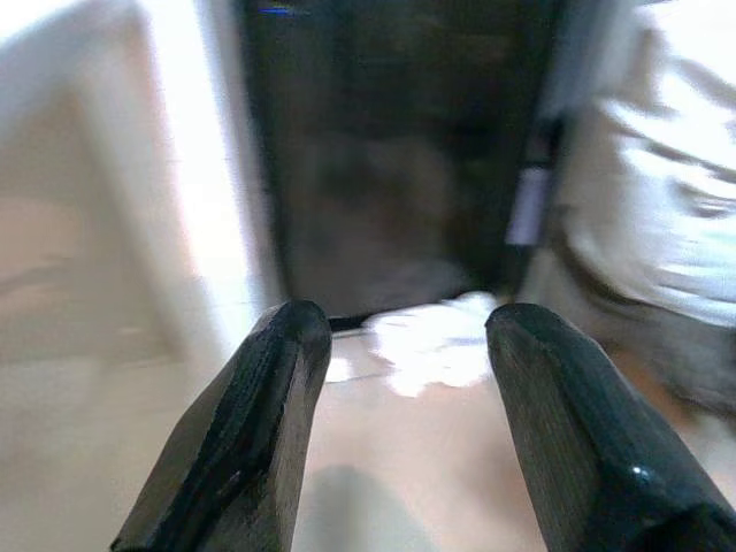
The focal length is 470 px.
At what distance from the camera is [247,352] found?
0.074 m

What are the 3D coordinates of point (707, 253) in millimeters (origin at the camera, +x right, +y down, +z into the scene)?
(368, -23, 510)

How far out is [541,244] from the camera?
100.1 centimetres

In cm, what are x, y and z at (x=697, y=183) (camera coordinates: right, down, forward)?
(33.9, -9.5, 48.5)

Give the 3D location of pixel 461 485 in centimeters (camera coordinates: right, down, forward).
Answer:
(15.5, 36.5, 80.8)

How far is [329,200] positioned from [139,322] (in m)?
0.414

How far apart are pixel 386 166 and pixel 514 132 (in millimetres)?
256

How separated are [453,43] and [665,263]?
49.9 centimetres

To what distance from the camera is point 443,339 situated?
0.991 metres

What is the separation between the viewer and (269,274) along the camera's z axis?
0.890 m

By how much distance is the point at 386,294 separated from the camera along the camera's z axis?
41.74 inches

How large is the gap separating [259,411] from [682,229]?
579 millimetres

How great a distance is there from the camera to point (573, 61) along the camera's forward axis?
2.618ft

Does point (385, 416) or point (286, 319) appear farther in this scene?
point (385, 416)

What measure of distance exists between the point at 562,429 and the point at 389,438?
835mm

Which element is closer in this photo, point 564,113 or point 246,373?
point 246,373

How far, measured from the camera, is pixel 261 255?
0.862m

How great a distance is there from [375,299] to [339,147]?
366 mm

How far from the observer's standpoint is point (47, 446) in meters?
0.826

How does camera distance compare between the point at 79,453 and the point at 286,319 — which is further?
the point at 79,453

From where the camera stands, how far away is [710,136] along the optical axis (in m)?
0.470
